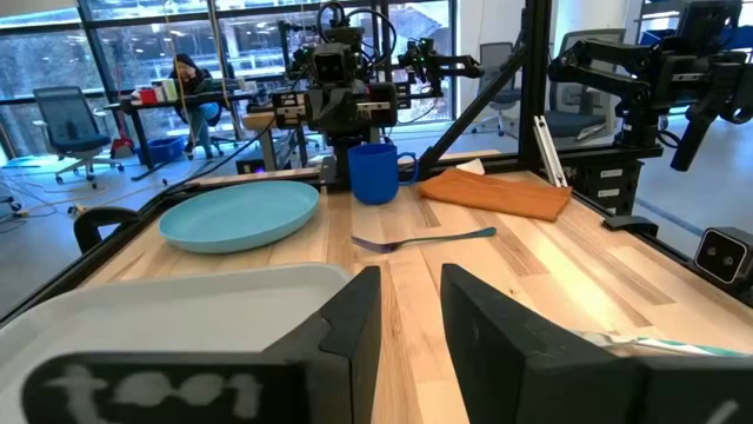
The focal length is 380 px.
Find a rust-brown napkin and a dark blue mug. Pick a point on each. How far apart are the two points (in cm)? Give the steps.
Rust-brown napkin: pixel (515, 198), depth ≈ 64.9 cm
Dark blue mug: pixel (372, 158), depth ≈ 64.9 cm
Offset in the image plane ≈ 25.4 cm
Depth offset = 64.9 − 64.9 = 0.0 cm
Total distance = √(offset in the image plane² + depth offset²) = √(25.4² + 0.0²) = 25.4 cm
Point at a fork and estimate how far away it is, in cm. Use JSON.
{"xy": [382, 247], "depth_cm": 52.8}
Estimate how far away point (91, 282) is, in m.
0.511
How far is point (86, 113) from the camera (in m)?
4.124
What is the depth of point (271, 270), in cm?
45.9
